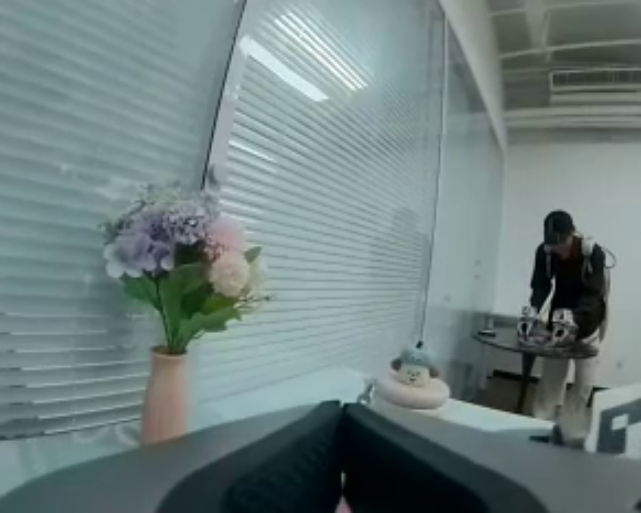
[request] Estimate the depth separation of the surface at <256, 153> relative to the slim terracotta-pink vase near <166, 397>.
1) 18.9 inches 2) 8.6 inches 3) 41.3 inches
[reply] 2)
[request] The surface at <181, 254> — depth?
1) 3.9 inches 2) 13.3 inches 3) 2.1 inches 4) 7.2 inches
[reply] 2)
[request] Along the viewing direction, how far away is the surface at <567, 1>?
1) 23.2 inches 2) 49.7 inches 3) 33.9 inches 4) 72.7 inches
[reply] 4)
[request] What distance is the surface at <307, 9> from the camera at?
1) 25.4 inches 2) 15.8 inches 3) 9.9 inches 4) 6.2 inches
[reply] 1)
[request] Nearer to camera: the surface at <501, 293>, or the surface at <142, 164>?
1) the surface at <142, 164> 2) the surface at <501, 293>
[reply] 1)
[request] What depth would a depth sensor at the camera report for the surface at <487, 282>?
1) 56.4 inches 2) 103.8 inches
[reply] 2)
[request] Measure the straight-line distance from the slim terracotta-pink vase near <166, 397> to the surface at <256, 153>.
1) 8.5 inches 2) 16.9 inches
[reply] 2)
